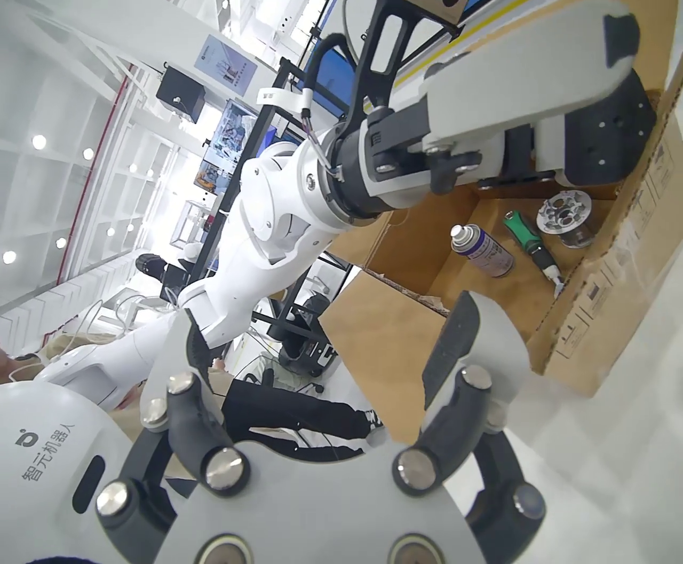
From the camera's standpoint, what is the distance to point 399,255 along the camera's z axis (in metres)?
0.475

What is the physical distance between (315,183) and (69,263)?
5860 mm

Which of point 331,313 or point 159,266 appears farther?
point 159,266

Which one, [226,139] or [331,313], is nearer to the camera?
[331,313]

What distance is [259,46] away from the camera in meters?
4.109

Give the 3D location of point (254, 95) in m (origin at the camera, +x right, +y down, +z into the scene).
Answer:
(-1.003, -2.256, 2.946)

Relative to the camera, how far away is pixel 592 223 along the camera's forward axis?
30.4cm

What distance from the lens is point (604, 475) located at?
0.755ft

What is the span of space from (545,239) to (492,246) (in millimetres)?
81

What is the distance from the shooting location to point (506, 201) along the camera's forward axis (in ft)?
1.428

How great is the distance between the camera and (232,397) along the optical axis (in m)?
0.914

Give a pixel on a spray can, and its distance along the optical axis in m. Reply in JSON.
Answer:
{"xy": [483, 249], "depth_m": 0.356}

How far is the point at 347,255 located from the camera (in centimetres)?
48.4

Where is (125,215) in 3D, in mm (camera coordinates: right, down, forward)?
(-4031, -1305, 4676)

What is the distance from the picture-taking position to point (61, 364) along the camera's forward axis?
15.16 inches

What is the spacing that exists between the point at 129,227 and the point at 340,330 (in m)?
6.074

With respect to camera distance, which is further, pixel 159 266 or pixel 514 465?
pixel 159 266

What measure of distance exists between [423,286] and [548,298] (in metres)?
0.213
